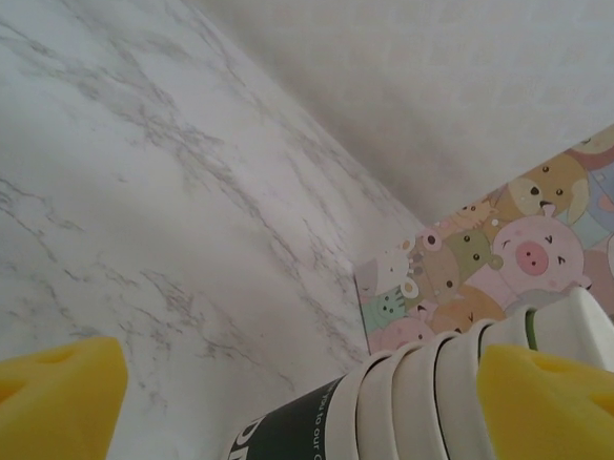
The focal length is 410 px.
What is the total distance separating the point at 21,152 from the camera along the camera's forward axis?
228mm

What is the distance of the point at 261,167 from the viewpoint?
393mm

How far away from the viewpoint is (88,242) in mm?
232

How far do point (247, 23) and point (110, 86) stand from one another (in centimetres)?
24.5

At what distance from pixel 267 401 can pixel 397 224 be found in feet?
1.154

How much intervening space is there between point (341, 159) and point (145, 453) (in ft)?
1.342

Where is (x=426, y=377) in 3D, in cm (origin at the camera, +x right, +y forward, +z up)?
(3.9, 13.5, -4.9)

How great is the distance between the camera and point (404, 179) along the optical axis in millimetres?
611

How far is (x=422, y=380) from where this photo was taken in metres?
0.135

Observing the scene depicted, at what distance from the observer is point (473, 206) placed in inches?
13.57

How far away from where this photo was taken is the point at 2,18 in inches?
10.36

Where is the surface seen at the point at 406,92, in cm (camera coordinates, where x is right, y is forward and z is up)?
(12.5, 52.2, 17.3)

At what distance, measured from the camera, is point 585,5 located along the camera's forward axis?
0.431 m

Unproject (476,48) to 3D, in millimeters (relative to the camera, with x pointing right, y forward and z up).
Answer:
(194, 474, 208)

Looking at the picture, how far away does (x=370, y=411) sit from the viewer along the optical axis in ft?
0.478

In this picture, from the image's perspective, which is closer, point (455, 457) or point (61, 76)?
point (455, 457)

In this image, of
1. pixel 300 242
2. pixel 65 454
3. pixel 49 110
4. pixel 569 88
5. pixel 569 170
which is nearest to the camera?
pixel 65 454

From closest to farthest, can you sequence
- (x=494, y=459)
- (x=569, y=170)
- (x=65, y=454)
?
(x=65, y=454)
(x=494, y=459)
(x=569, y=170)

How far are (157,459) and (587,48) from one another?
55.8 cm

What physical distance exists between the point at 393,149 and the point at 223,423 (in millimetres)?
445

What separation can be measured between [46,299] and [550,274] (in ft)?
1.030

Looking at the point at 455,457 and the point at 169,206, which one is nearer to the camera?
the point at 455,457

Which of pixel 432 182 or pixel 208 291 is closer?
pixel 208 291
